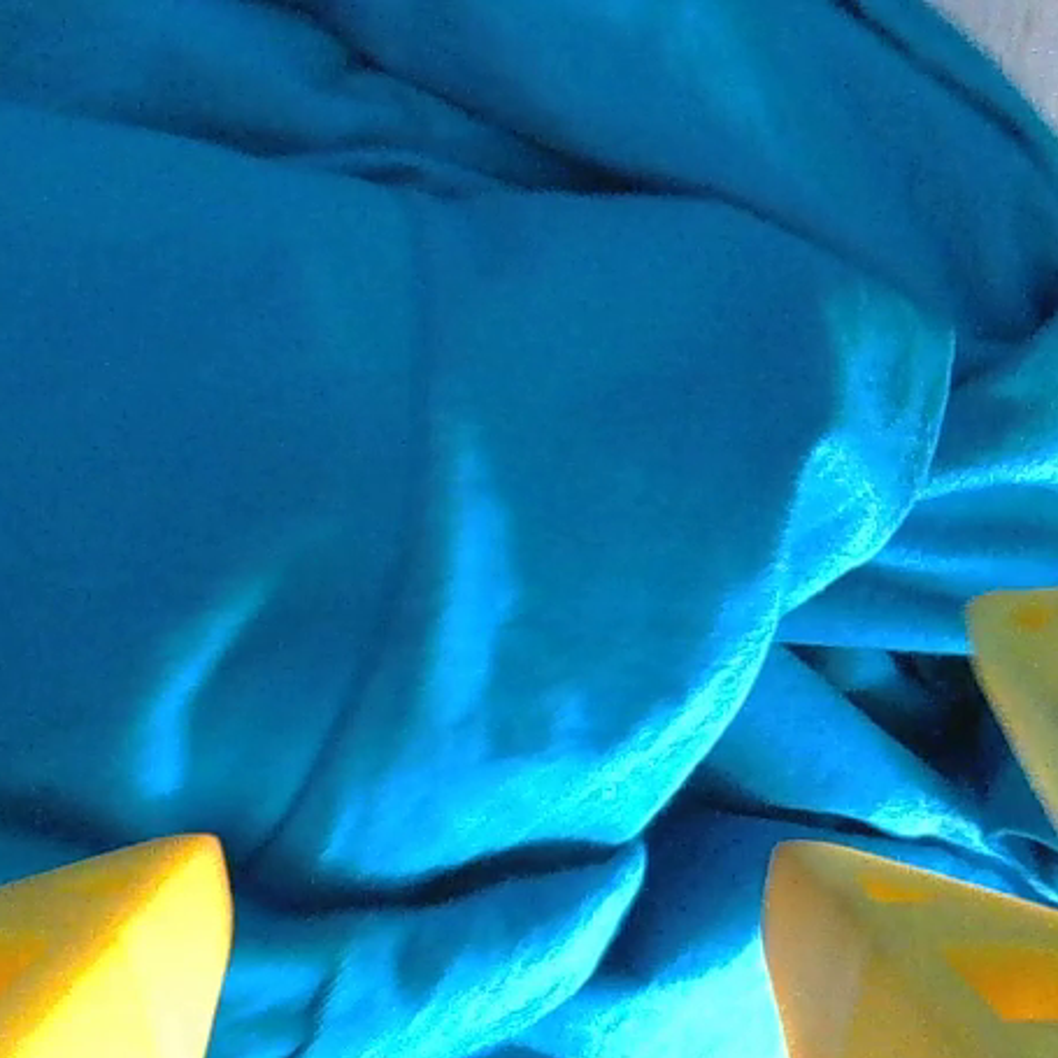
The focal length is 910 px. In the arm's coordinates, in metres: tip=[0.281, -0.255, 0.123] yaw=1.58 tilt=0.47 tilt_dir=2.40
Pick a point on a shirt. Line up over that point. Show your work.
Shirt: at (322, 466)
Spot straight below the gripper: (412, 772)
Gap right in the image ~ -0.011 m
Gap up in the image ~ 0.042 m
Image right, in the arm's axes = (cos(yaw), sin(yaw)) = (cos(1.58), sin(1.58)) = (-0.009, 1.000)
Image up, in the arm's axes = (-sin(yaw), cos(yaw)) = (-1.000, -0.009)
Move = gap right * image right + gap up * image up = -0.011 * (-0.009, 1.000) + 0.042 * (-1.000, -0.009) = (-0.042, -0.011) m
Goal = tip + move = (0.281, -0.255) + (-0.042, -0.011) = (0.239, -0.266) m
Length of the move = sqrt((-0.042)**2 + (-0.011)**2) = 0.043 m
Lined up before the move (within 0.02 m)? 0.043 >= 0.02, so no
